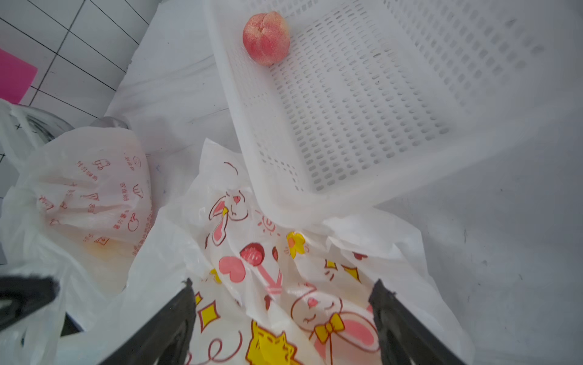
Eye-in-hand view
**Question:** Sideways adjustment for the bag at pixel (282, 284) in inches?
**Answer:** Left: 0.1 in.

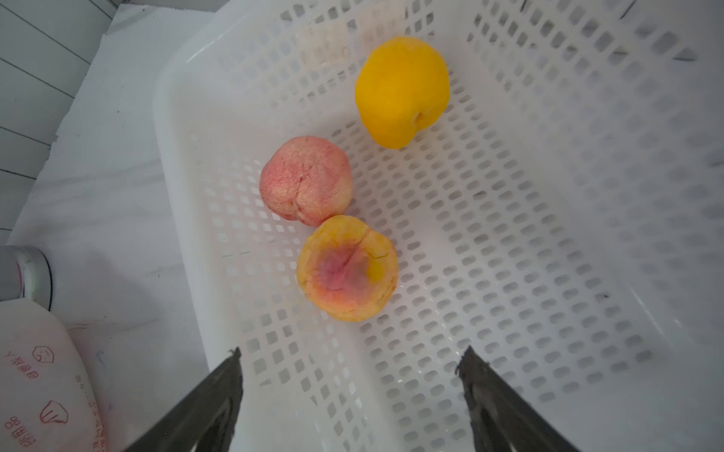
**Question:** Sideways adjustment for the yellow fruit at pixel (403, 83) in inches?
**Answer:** Right: 1.4 in.

